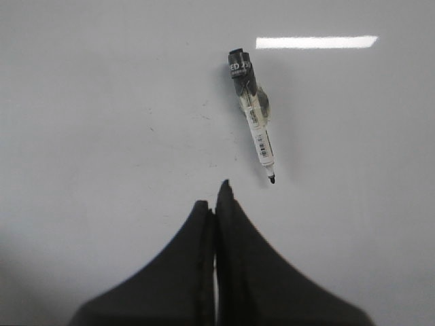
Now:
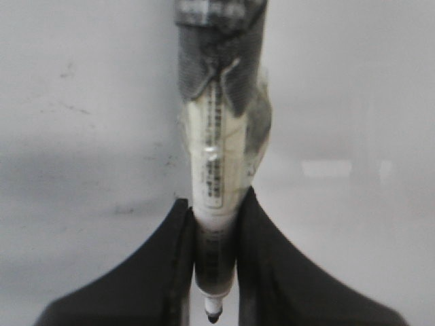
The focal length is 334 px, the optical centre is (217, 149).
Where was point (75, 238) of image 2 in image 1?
[183, 179]
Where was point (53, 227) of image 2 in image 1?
[175, 174]
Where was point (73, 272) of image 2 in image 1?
[180, 196]
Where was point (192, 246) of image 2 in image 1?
on the gripper
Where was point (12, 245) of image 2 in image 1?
[156, 182]
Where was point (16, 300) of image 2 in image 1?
[152, 211]
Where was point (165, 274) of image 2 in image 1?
on the gripper
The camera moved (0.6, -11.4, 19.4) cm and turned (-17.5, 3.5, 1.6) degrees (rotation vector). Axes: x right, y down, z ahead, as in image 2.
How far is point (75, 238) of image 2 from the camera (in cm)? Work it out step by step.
Same point in image 1: (183, 179)
Lens distortion: small
With the camera's turn undone = (183, 179) rotated by (17.5, -3.5, -1.6) degrees = (161, 77)
Shift in y = 77 - 238 = -161 px
Pixels from centre = 77 - 149 = -72 px
Depth = (focal length * move down - pixels from centre * move ahead) / shift = (334 * (-11.4) - (-72) * 19.4) / (-161) = (-3807.6 - (-1396.8)) / (-161) = -2410.8 / (-161) = 15.0 cm
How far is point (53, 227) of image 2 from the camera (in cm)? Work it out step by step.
Same point in image 1: (175, 174)
Lens distortion: small
With the camera's turn undone = (175, 174) rotated by (17.5, -3.5, -1.6) degrees = (152, 72)
Shift in y = 72 - 227 = -155 px
Pixels from centre = 72 - 149 = -77 px
Depth = (focal length * move down - pixels from centre * move ahead) / shift = (334 * (-11.4) - (-77) * 19.4) / (-155) = (-3807.6 - (-1493.8)) / (-155) = -2313.8 / (-155) = 14.9 cm
